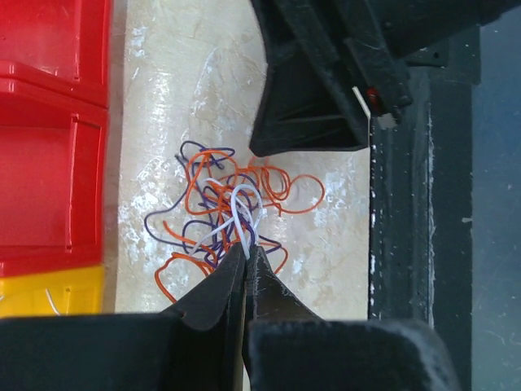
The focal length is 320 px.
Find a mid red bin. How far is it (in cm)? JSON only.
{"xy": [53, 133], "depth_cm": 26.3}
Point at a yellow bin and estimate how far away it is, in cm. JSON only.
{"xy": [66, 292], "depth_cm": 22.0}
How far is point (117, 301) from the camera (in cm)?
26.8
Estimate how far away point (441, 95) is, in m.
0.328
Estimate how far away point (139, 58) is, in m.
0.282
